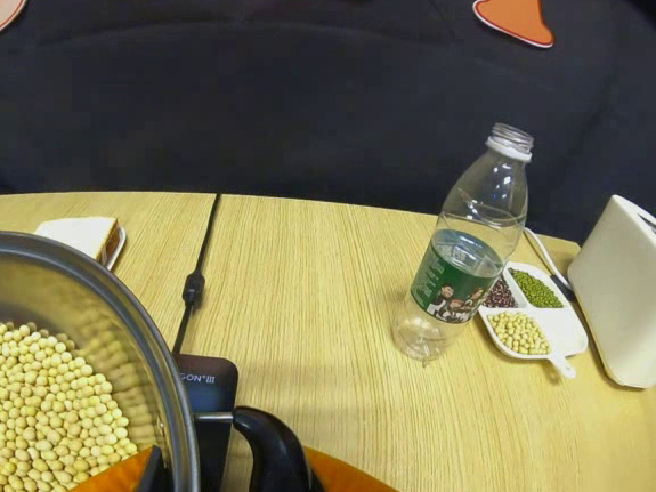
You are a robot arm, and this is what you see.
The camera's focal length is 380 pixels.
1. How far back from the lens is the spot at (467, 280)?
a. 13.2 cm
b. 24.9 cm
b
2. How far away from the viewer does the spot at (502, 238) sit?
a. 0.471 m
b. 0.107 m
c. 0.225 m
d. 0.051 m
c
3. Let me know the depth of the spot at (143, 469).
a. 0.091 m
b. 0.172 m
a
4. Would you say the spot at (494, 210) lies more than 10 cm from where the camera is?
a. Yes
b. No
a
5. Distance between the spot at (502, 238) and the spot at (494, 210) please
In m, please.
0.020 m
